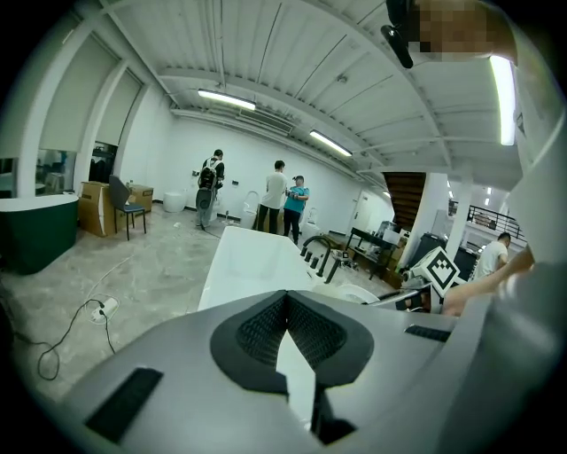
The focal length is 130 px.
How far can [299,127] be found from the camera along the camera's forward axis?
2930 mm

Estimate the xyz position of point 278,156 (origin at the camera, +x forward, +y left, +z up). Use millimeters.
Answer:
(3882, 227, 2232)

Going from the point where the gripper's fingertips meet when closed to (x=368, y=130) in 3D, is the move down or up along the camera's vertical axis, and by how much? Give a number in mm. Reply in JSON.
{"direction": "up", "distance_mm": 2174}

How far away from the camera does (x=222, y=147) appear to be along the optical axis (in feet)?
10.766

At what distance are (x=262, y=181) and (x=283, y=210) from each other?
1144mm

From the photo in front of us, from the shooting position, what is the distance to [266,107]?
8.315ft

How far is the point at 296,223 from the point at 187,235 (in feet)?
8.064

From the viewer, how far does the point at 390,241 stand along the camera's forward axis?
2.471 meters

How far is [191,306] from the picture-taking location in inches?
35.24

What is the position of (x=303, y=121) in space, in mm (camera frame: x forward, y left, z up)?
(2796, -429, 2651)

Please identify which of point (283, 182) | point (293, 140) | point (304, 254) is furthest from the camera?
point (293, 140)

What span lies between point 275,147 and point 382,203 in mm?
5275

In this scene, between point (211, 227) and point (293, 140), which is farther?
point (293, 140)

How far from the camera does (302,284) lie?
3.296 ft

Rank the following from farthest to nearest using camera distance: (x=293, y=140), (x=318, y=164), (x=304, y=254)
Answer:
(x=318, y=164), (x=293, y=140), (x=304, y=254)

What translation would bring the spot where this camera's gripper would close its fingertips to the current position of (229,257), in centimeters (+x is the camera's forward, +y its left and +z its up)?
(121.4, 58.9, -24.8)

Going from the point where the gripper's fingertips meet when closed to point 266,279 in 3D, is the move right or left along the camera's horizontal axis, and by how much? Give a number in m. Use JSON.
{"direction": "left", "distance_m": 0.224}

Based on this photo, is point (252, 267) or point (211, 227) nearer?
point (252, 267)

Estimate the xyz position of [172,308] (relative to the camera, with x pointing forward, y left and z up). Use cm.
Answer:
(79.0, 90.4, -63.4)

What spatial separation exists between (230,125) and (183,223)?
292.7 cm

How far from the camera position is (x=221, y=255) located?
0.845 metres

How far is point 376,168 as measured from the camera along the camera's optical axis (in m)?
3.500

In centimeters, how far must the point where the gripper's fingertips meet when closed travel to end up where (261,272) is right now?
141.4

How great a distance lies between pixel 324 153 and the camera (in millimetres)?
4136

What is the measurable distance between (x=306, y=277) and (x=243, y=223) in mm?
2845

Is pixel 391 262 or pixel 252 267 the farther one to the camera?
pixel 391 262

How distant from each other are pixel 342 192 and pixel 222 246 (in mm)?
5104
